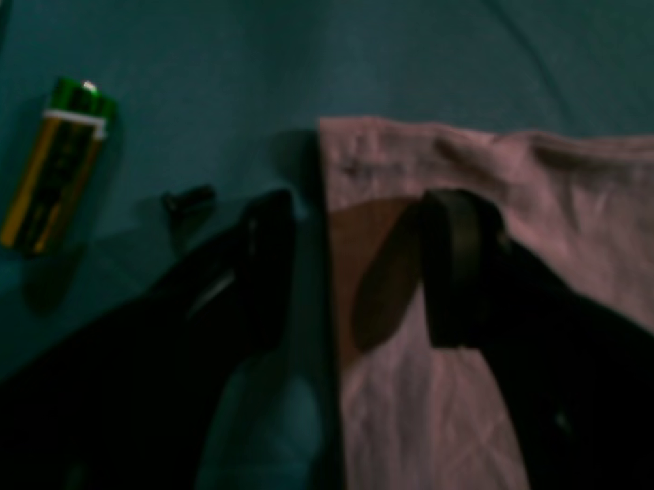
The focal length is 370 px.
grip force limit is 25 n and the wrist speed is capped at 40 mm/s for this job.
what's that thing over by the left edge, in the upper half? it's a cylindrical battery.
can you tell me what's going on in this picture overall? two black gripper fingers reach in over a dim teal surface, with a pinkish cloth under the right one. a battery with a green end lies off to the left, and a small dark piece that looks like a screw sits between it and the gripper.
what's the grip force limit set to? the grip force limit is 25 n.
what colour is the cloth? it's a dusky pink.
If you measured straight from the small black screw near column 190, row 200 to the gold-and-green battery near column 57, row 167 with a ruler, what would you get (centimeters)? 3.7
